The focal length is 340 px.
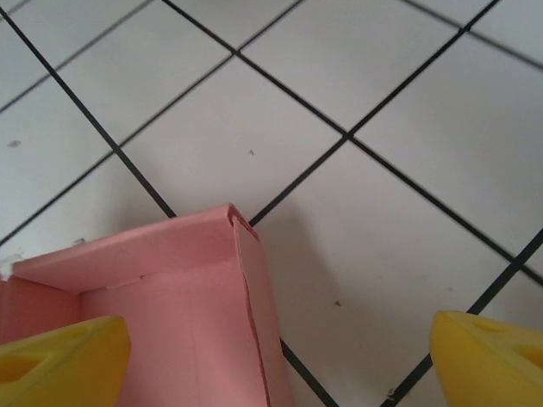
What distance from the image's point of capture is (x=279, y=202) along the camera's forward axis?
17.9 centimetres

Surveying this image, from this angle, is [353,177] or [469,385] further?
[353,177]

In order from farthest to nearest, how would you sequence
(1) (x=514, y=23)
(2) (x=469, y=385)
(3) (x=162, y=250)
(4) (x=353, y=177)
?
(1) (x=514, y=23) → (4) (x=353, y=177) → (3) (x=162, y=250) → (2) (x=469, y=385)

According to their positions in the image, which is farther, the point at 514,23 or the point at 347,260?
the point at 514,23

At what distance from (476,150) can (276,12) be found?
15.9cm

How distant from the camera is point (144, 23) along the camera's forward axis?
10.07 inches

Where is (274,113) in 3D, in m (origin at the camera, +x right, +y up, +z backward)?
(0.002, 0.054, -0.203)

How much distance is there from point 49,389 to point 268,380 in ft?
0.247

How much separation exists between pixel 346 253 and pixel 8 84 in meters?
0.277

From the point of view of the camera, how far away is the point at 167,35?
0.808 ft

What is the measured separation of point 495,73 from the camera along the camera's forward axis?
0.615 ft

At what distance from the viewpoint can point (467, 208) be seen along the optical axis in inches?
6.35

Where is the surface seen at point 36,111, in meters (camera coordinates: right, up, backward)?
(-0.166, 0.065, -0.239)

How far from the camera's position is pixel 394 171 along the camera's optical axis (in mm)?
175

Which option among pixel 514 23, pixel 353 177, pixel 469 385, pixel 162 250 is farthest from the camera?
pixel 514 23

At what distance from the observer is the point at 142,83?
0.232m

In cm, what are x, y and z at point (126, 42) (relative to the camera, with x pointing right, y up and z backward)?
(-10.8, 11.9, -25.1)

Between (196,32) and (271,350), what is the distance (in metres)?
0.217

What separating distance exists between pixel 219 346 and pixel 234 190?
0.079m

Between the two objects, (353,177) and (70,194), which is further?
(70,194)

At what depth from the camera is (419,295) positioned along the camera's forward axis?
0.150 metres

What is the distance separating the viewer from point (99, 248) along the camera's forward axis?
0.139m
